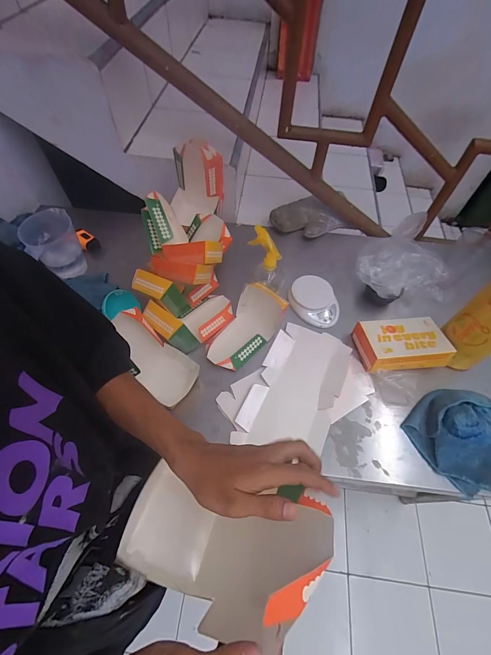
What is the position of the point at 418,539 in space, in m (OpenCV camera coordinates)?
(0.661, 0.811, 1.131)

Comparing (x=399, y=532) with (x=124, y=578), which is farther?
(x=399, y=532)

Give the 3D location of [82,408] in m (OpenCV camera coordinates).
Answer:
(-0.175, 0.087, 0.317)

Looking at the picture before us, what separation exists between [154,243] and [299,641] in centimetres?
139.0

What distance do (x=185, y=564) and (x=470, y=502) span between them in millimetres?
1427

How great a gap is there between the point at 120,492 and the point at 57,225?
26.53 inches

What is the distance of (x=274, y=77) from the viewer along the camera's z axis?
151.2cm

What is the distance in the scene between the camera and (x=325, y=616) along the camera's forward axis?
1060 mm

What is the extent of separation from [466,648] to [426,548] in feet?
0.94

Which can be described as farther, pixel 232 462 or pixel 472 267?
pixel 472 267

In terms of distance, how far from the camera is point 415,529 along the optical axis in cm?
114.1

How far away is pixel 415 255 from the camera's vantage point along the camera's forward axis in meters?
0.71

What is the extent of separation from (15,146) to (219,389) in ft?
2.87

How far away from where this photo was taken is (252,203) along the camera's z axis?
38.86 inches

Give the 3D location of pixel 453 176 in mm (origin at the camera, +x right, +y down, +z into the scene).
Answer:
(544, -395, 774)

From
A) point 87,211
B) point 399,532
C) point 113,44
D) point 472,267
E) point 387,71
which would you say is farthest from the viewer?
point 399,532

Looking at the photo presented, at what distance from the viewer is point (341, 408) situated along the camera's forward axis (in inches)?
24.42

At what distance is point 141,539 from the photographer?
1.121 feet

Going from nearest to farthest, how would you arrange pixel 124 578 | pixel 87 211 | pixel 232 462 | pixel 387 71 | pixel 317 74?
pixel 232 462, pixel 124 578, pixel 387 71, pixel 87 211, pixel 317 74

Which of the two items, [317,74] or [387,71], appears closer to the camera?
[387,71]

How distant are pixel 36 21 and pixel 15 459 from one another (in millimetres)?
1102

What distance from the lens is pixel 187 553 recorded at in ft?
1.17

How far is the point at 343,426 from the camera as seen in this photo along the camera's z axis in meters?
0.62
